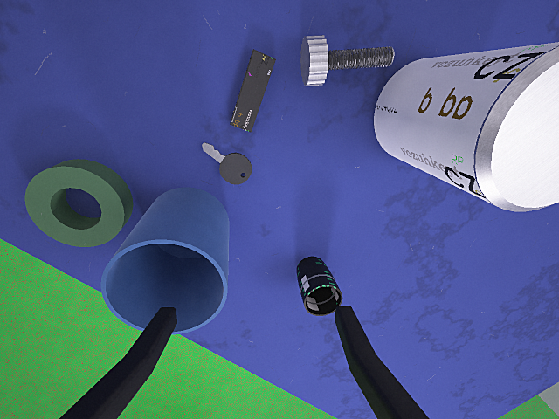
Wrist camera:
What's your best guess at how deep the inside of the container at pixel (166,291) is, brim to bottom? about 0.08 m
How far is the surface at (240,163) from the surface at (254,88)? about 0.05 m
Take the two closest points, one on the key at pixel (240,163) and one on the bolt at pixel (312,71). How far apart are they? about 0.07 m
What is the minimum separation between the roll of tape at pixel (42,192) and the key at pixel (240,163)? about 0.06 m
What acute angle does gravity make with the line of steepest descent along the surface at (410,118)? about 0 degrees
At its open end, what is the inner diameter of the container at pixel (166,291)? about 0.06 m
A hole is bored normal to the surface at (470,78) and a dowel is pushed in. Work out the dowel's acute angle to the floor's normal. about 90 degrees
